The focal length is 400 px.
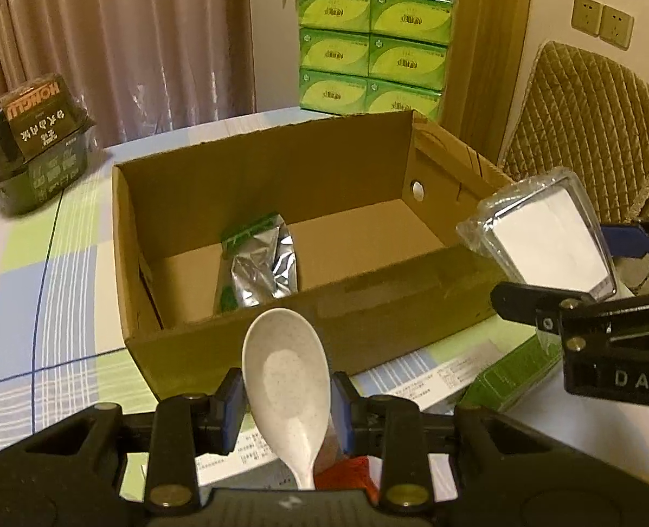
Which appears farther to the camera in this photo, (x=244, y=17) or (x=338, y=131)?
(x=244, y=17)

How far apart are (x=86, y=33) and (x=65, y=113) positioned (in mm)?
948

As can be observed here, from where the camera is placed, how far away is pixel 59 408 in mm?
284

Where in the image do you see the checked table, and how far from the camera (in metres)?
(44, 284), 0.388 metres

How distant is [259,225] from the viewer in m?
0.415

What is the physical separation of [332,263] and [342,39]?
0.434 metres

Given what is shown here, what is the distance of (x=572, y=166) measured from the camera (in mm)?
827

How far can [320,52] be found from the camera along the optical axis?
2.139 ft

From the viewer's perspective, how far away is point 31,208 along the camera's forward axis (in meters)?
0.485

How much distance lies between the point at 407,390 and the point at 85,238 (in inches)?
16.58

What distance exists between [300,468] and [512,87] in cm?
114.8

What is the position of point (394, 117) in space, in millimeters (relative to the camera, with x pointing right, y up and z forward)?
(80, 165, 431)

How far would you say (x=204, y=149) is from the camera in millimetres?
362

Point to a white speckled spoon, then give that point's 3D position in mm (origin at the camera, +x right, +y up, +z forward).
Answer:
(283, 369), at (-16, -41, 154)

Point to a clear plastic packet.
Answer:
(542, 239)

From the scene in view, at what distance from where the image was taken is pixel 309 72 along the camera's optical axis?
2.238 feet

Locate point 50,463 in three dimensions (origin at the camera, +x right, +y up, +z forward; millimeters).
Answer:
(-50, -37, 56)

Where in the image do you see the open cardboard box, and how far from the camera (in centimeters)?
[351, 326], 27.4 centimeters

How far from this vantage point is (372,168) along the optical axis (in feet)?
1.541

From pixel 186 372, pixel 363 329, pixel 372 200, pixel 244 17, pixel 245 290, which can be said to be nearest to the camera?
pixel 186 372

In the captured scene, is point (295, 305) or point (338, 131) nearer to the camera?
point (295, 305)
